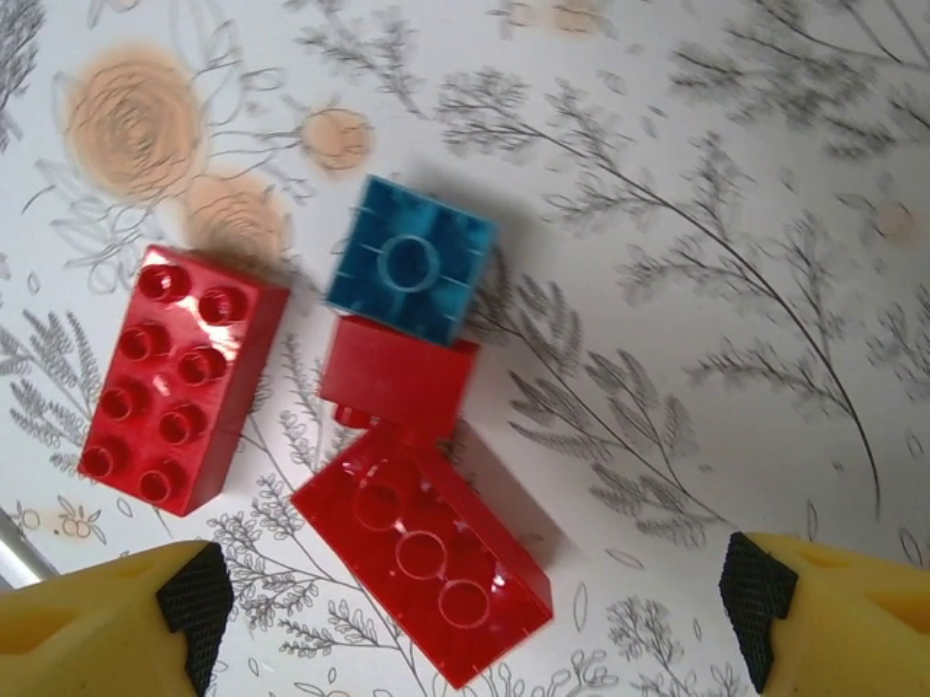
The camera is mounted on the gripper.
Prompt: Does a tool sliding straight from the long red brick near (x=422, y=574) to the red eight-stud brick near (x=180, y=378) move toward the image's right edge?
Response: No.

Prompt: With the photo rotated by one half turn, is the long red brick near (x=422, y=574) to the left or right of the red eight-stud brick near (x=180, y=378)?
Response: Left.

